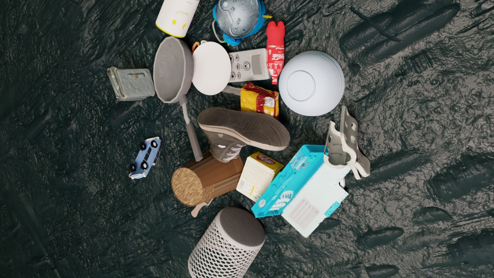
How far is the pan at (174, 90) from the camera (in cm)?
93.1
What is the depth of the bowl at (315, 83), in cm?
78.2
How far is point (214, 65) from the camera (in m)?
0.91
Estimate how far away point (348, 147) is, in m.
0.70
